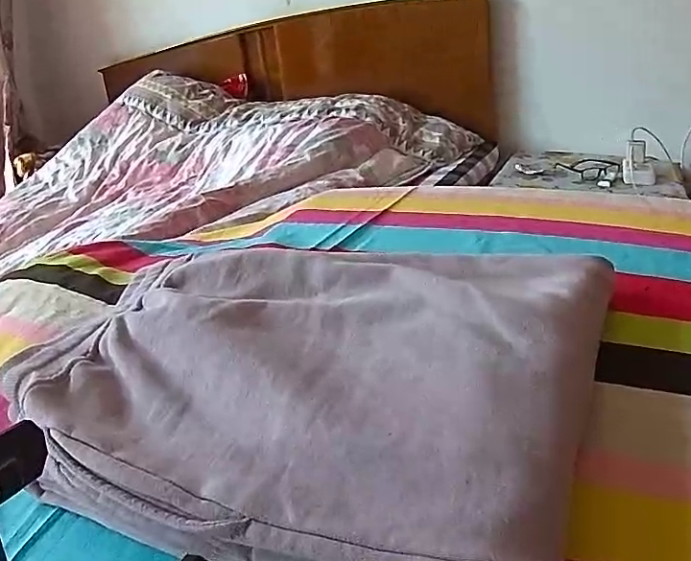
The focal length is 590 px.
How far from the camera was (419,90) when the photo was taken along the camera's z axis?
171.4 centimetres

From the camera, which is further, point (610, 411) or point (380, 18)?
point (380, 18)

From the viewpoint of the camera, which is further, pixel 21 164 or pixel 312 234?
pixel 21 164

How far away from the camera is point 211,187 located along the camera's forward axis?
1.531 meters

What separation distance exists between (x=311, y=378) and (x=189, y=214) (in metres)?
0.943

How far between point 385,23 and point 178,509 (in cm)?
168.2

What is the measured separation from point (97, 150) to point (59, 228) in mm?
388

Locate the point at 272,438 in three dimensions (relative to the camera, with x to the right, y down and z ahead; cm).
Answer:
(-3.4, 7.0, 25.9)

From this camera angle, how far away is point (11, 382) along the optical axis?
1.050 ft

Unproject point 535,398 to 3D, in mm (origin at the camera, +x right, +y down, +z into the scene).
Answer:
(84, 52, 251)

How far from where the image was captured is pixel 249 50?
74.56 inches

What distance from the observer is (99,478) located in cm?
25.7

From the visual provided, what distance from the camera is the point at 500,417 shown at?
241mm

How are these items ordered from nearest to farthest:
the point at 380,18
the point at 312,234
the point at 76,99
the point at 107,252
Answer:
the point at 312,234 → the point at 107,252 → the point at 380,18 → the point at 76,99

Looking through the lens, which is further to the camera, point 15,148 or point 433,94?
point 15,148

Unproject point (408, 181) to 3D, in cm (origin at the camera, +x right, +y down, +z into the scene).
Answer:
(14.3, -23.6, 139.4)

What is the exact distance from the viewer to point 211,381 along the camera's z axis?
0.994 ft

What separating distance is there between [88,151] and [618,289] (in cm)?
176.3

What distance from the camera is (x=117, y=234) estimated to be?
1.316m

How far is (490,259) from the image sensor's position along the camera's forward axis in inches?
15.52

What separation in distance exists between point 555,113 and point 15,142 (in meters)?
1.953

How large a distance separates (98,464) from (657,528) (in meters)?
0.261

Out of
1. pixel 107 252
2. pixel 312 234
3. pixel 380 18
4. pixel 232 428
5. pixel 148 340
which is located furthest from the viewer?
pixel 380 18
